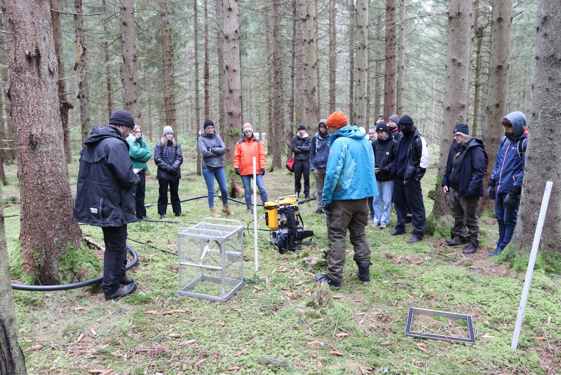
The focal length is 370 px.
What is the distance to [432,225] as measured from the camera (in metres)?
6.87

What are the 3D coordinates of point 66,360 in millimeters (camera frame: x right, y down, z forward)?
(-1872, 1510, 3236)

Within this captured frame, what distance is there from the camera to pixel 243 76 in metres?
19.0

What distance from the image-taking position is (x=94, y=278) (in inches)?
178

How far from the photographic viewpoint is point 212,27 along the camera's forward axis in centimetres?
1745

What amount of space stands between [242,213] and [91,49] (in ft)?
62.1

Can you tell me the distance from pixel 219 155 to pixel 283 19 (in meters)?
14.4

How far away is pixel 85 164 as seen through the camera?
3979 millimetres

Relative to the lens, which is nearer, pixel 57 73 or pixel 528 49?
pixel 57 73

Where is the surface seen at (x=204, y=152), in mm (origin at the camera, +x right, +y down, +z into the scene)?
(-1675, -762, 8086)

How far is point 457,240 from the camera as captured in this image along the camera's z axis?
6.34 metres

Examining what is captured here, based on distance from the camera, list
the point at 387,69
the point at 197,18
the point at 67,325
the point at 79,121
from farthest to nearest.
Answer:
the point at 79,121
the point at 197,18
the point at 387,69
the point at 67,325

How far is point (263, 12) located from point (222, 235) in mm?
17829

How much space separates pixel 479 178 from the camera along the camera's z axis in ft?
18.5

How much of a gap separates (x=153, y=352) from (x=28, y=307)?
172 cm

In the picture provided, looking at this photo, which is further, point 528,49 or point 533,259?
point 528,49

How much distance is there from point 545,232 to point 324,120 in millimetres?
4831

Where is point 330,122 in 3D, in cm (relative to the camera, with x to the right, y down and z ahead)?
(65, -84, 480)

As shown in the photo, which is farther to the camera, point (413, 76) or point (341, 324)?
point (413, 76)

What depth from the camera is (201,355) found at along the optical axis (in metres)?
3.33

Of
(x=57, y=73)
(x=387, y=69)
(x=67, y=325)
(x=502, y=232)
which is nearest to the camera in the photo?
(x=67, y=325)

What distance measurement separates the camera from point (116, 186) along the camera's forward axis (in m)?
4.05

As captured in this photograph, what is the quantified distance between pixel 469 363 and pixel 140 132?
6650mm
